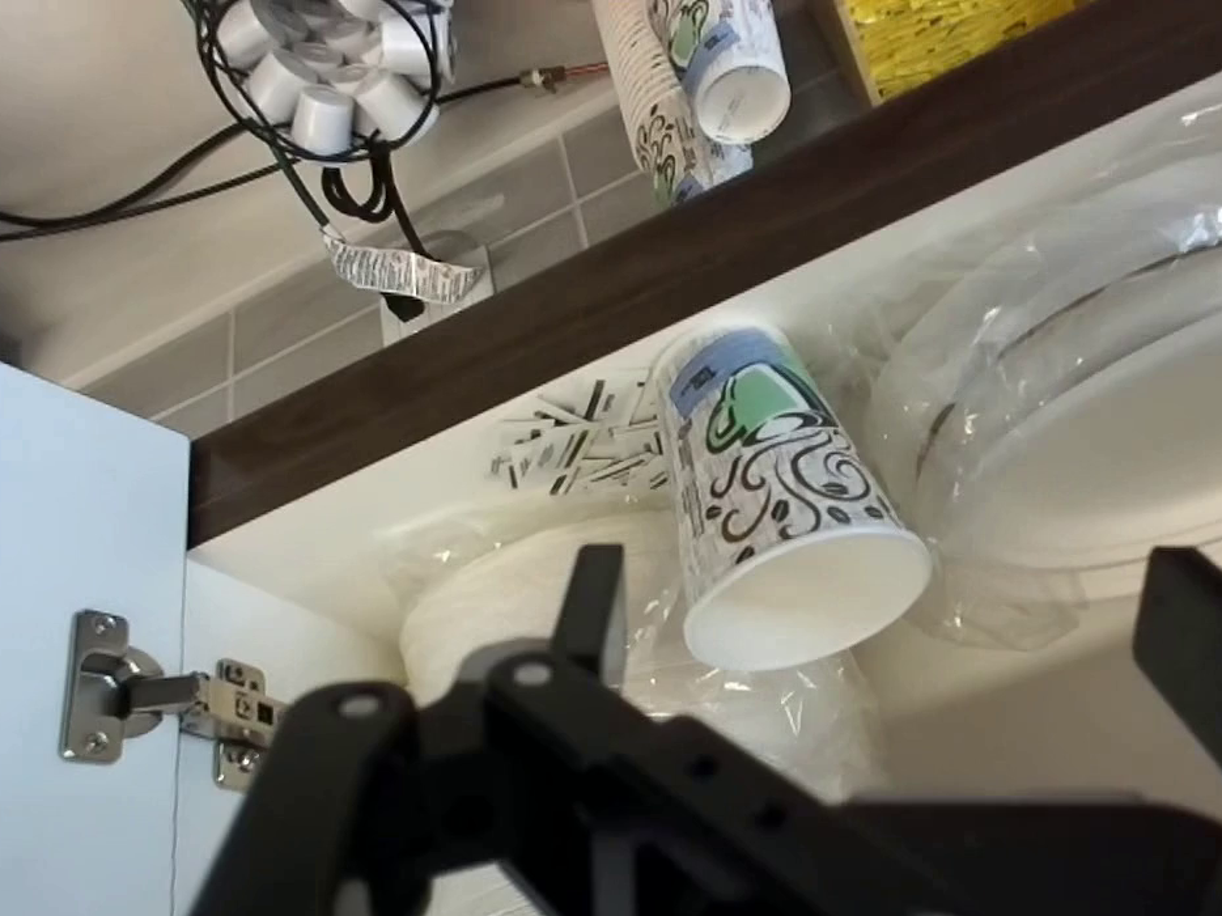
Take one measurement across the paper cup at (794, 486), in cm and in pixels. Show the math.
True span ≈ 12.3 cm
Endpoints: (775, 333), (816, 657)
Span in the image = √((816 − 775)² + (657 − 333)²) = 327 px
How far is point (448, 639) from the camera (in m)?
0.45
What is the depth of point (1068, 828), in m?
0.09
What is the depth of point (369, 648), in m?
0.50
